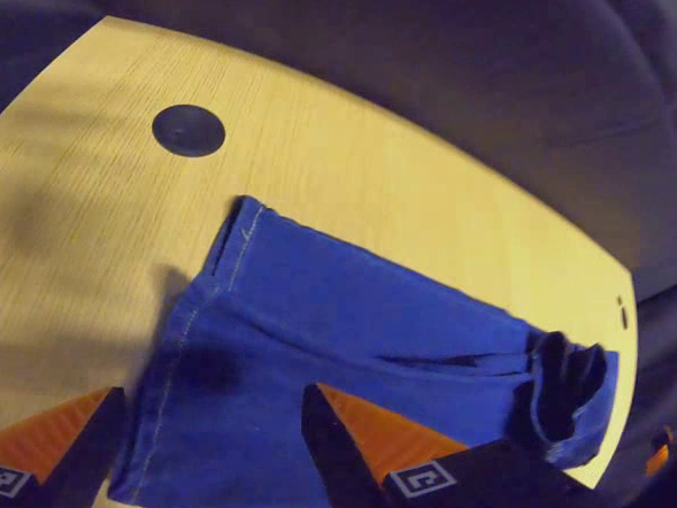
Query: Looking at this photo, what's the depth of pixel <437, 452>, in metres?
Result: I'd estimate 0.098 m.
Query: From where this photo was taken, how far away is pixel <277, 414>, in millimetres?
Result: Its depth is about 189 mm.
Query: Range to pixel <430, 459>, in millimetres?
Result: 94 mm or so.
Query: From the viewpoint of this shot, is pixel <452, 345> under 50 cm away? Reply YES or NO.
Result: YES.
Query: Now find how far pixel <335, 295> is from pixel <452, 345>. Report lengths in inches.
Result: About 4.0 in.
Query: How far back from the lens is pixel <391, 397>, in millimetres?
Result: The camera is 222 mm from pixel <391, 397>.
